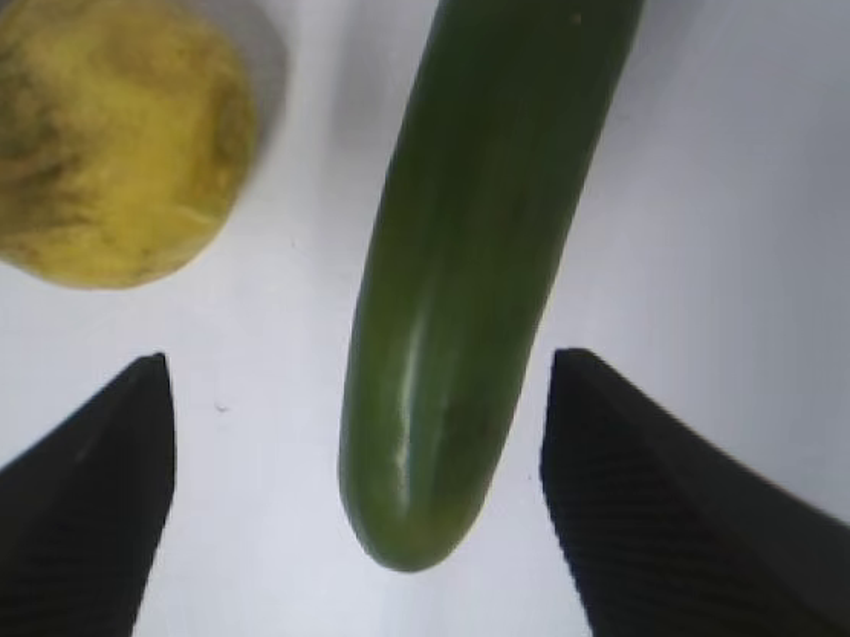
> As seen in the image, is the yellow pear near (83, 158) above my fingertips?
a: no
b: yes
b
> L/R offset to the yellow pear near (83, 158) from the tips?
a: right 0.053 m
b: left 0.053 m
b
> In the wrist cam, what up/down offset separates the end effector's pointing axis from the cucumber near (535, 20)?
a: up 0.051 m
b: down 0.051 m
a
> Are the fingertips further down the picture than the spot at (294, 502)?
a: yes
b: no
b
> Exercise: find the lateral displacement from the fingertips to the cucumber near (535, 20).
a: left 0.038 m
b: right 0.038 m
b
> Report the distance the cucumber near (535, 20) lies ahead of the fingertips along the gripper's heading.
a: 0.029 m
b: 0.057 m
b
